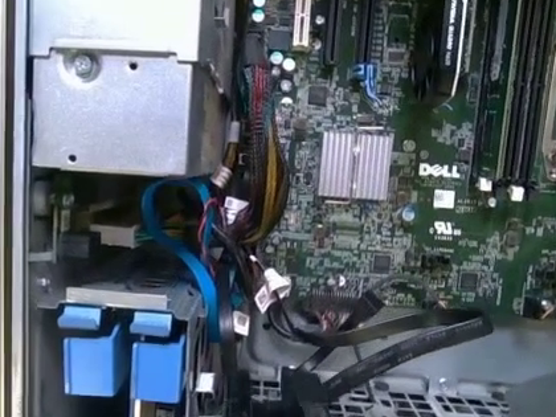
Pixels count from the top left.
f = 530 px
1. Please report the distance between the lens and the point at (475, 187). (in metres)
About 0.348m.
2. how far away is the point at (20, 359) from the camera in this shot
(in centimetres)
About 20.2cm.
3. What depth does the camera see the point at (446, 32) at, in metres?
About 0.269m.
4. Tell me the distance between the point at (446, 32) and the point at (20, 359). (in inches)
About 9.8in.
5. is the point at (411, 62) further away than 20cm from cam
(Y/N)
Y.
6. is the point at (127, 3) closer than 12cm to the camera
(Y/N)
N.
